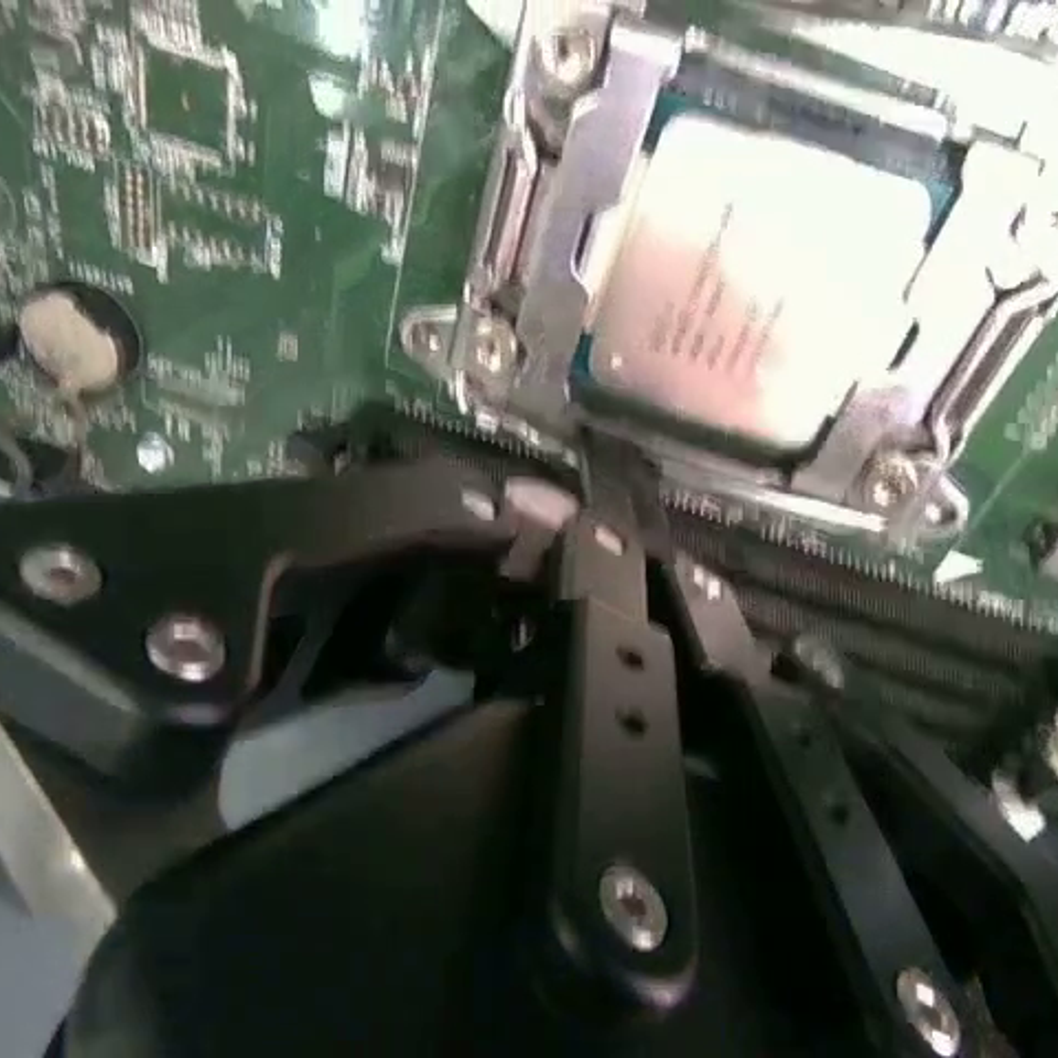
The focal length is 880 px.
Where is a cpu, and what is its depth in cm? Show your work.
Pixel: (765, 274)
Endpoints: (620, 239), (899, 334)
Span in pixels = sqrt((899 - 620)^2 + (334 - 239)^2) = 295 px
Real span ≈ 4.4 cm
Depth = focal length * real span / span in pixels = 880 * 4.4 / 295 = 13.1 cm
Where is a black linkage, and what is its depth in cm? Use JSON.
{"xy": [611, 706], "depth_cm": 8.6}
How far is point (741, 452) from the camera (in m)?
0.148
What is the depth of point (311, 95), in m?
0.134
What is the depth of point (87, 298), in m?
0.161
